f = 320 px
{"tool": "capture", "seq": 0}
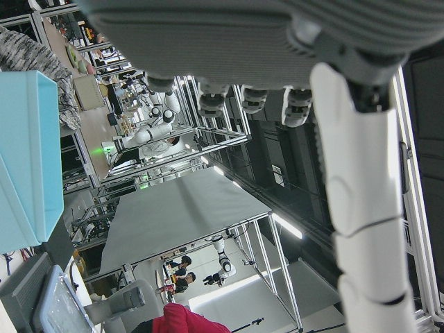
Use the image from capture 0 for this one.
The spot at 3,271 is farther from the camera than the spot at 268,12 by 68 cm.
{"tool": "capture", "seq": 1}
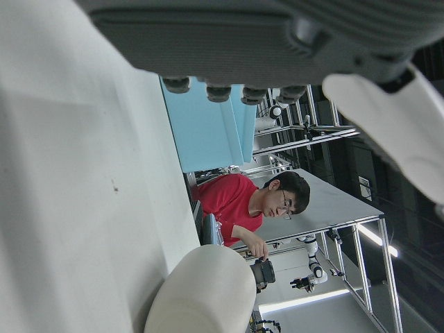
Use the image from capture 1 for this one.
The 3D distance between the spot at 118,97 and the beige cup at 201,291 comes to 17 cm.
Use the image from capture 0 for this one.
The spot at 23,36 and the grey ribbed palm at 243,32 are 170 cm apart.
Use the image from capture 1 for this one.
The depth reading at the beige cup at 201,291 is 21 cm.
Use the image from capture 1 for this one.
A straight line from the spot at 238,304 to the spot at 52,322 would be 13 cm long.
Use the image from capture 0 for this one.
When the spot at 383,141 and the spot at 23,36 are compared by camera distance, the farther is the spot at 23,36.
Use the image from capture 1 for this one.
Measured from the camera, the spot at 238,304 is 22 cm away.
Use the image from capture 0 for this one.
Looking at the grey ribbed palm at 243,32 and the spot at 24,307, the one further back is the spot at 24,307.
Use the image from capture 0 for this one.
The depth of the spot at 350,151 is 10 cm.
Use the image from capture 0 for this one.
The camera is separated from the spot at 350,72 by 8 cm.
